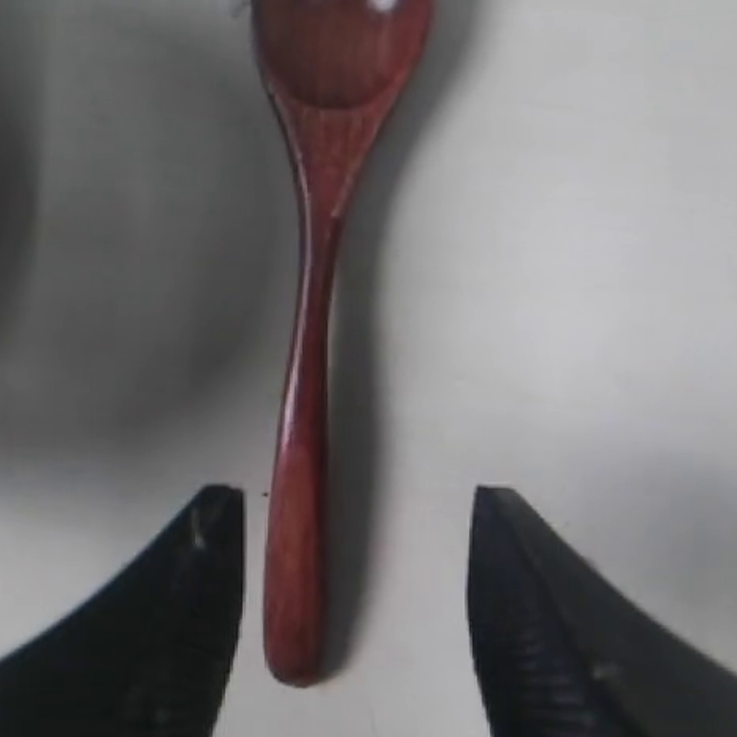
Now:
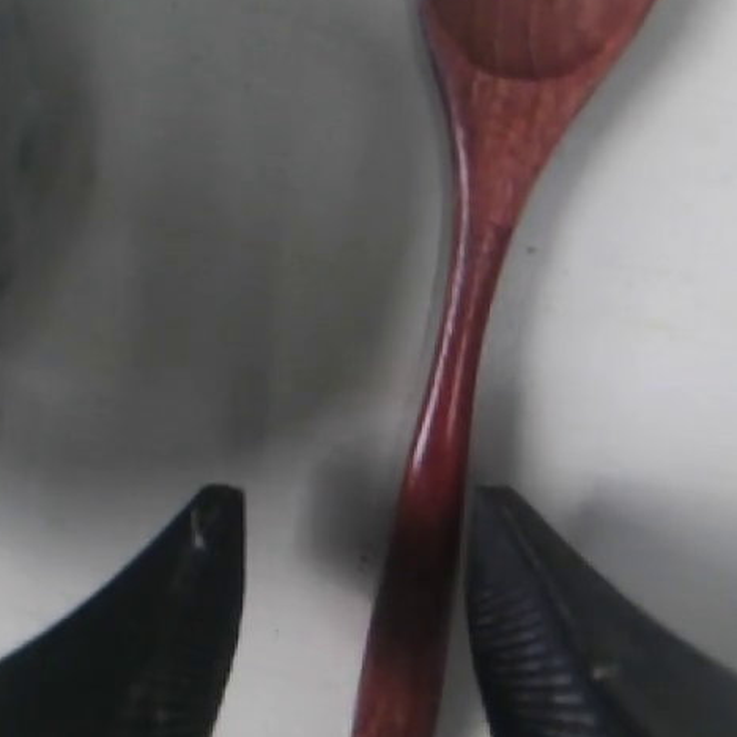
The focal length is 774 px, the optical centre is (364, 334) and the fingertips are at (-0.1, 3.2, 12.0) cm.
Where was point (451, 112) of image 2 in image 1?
[288, 136]
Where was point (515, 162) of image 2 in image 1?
[338, 170]
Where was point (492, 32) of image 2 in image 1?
[314, 74]
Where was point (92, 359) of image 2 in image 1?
[40, 353]
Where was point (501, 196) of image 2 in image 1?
[331, 196]
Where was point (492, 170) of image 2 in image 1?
[322, 178]
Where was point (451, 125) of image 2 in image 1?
[289, 145]
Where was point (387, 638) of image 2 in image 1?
[278, 550]
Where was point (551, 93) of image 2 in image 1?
[359, 118]
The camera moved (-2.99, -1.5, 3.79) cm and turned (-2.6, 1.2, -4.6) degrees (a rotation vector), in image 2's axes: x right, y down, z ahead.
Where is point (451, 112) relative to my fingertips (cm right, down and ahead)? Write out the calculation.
In image 1: (288, 136)
Lens distortion: small
With the camera's turn undone = (288, 136) rotated by (2.6, -1.2, 4.6) degrees = (288, 91)
Shift in x = 288 - 451 = -163 px
Pixels from centre = 288 - 364 = -76 px
Depth = (focal length × move right - pixels from centre × move ahead) / shift = (774 × (-2.99) - (-76) × 3.79) / (-163) = (-2314.26 - (-288.04)) / (-163) = -2026.22 / (-163) = 12.4 cm
Right of the camera = (x - centre x) × depth / focal length = (451 - 364) × 12.4 / 774 = 1.4 cm
Down from the camera = (y - centre y) × depth / focal length = (112 - 334) × 12.4 / 774 = -3.6 cm
Offset = (right, down, depth) - fingertips = (1.4, -3.6, 12.4) - (-0.1, 3.2, 12.0) = (1.5, -6.8, 0.4) cm
Between the fingers? no
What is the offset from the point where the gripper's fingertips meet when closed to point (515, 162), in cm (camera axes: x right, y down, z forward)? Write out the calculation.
In image 1: (338, 170)
Lens distortion: small
With the camera's turn undone = (338, 170) rotated by (2.6, -1.2, 4.6) degrees = (336, 131)
Shift in x = 336 - 515 = -179 px
Pixels from centre = 336 - 364 = -28 px
Depth = (focal length × move right - pixels from centre × move ahead) / shift = (774 × (-2.99) - (-28) × 3.79) / (-179) = (-2314.26 - (-106.12)) / (-179) = -2208.14 / (-179) = 12.3 cm
Right of the camera = (x - centre x) × depth / focal length = (515 - 364) × 12.3 / 774 = 2.4 cm
Down from the camera = (y - centre y) × depth / focal length = (162 - 334) × 12.3 / 774 = -2.7 cm
Offset = (right, down, depth) - fingertips = (2.4, -2.7, 12.3) - (-0.1, 3.2, 12.0) = (2.5, -5.9, 0.3) cm
Between the fingers? no
